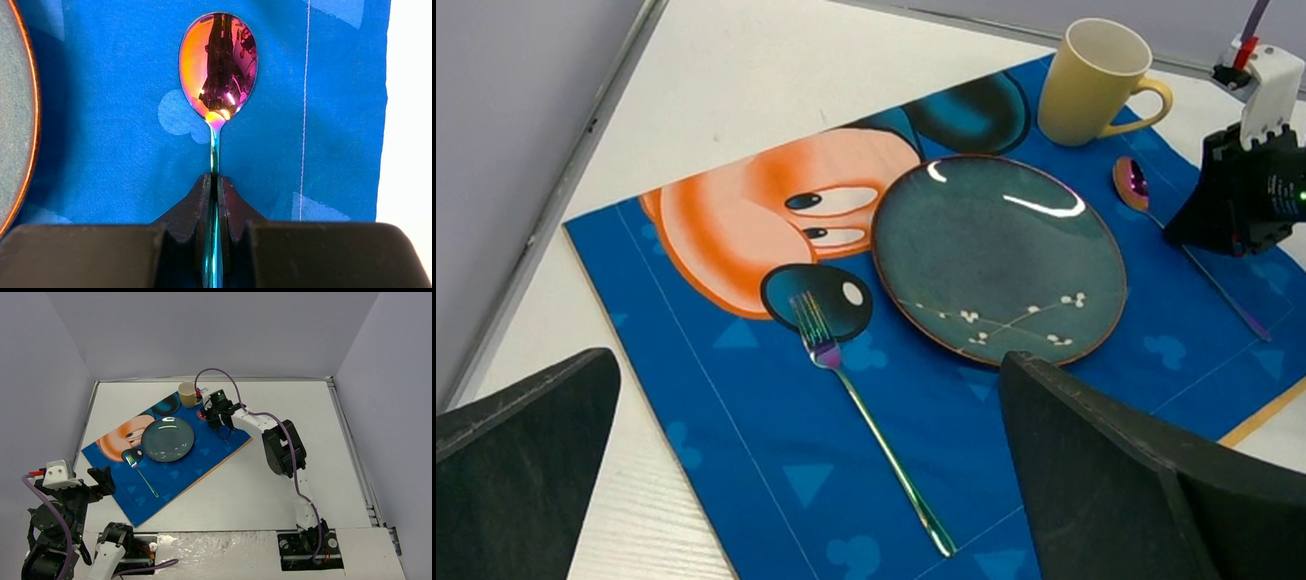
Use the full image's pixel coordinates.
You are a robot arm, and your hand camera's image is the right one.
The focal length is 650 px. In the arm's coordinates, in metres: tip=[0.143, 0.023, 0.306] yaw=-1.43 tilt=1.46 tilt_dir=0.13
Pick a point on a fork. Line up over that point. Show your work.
Fork: at (873, 424)
Where the gripper would land: (767, 576)
Gap right in the picture: about 0.070 m
Gap up in the picture: about 0.103 m
Picture right, in the arm's axes = (cos(yaw), sin(yaw)) = (cos(-1.43), sin(-1.43)) = (0.140, -0.990)
Picture up, in the arm's axes = (-sin(yaw), cos(yaw)) = (0.990, 0.140)
Move = gap right * picture right + gap up * picture up = 0.070 * (0.140, -0.990) + 0.103 * (0.990, 0.140) = (0.112, -0.055) m
New position = tip + move = (0.143, 0.023) + (0.112, -0.055) = (0.255, -0.032) m
Distance to move = sqrt(0.112^2 + (-0.055)^2) = 0.125 m
Lined up already (within 0.02 m)? 0.125 >= 0.02, so no
